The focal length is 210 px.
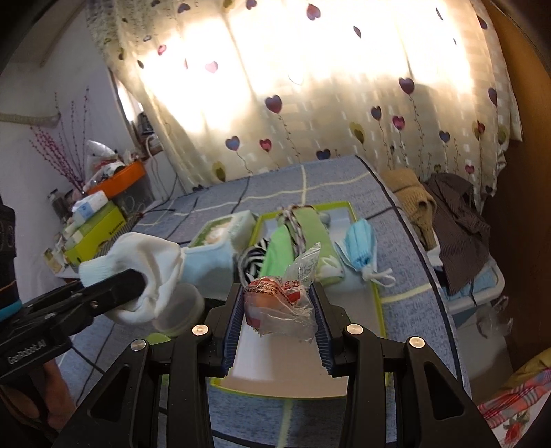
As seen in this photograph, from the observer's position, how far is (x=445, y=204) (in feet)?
1.780

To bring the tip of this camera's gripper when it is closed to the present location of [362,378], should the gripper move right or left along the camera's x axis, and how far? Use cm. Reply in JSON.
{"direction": "right", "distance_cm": 2.6}

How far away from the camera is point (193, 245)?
278mm

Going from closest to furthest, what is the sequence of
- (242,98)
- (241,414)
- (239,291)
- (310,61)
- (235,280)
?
(239,291) < (241,414) < (235,280) < (310,61) < (242,98)

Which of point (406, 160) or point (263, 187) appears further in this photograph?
point (406, 160)

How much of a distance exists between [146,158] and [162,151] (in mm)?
89

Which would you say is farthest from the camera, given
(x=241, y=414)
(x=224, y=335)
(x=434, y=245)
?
(x=434, y=245)

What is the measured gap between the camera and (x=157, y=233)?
53.0 cm

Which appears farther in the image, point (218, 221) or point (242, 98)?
point (242, 98)

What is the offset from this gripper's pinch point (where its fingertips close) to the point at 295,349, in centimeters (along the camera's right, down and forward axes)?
(2.0, 8.0, 6.3)

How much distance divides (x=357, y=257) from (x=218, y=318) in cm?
16.1

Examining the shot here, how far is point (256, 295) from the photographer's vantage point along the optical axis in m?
0.119

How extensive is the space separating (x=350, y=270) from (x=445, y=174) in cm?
71.5

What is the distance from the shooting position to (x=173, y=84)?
52.3 centimetres

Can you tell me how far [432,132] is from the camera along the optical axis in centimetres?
54.2

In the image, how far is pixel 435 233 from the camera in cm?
45.8

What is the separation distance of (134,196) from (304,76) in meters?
0.813

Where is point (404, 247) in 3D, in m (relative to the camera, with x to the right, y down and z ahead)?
(0.171, 0.017, 0.241)

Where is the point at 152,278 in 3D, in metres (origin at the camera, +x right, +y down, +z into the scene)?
(-0.081, 0.029, 0.120)

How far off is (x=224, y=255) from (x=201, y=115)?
563mm

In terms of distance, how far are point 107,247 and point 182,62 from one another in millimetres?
678

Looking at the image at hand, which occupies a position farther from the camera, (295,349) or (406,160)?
(406,160)

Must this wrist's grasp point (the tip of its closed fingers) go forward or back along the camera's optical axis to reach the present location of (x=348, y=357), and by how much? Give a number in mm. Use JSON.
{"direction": "back", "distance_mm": 62}

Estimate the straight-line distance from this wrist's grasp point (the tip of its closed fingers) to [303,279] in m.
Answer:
0.023

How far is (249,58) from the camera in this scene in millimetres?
498

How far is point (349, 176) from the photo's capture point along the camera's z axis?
1.500ft

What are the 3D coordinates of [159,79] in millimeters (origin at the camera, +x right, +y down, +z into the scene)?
(-400, -538, 505)
